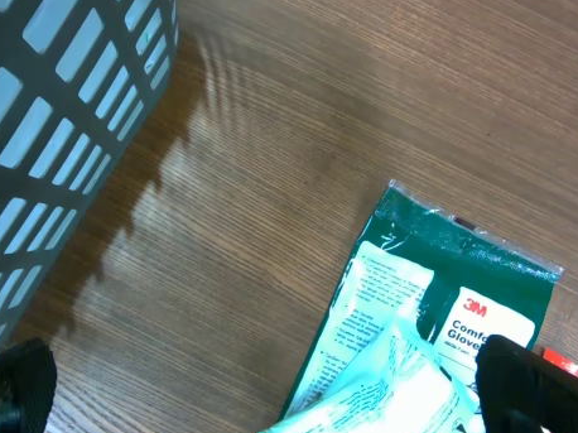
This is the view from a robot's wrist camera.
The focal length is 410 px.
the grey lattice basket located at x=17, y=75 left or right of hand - Left.
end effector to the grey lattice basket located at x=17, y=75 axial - 5.5 centimeters.
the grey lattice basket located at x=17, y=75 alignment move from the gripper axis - Left by 7.4 centimeters and up by 5.7 centimeters.
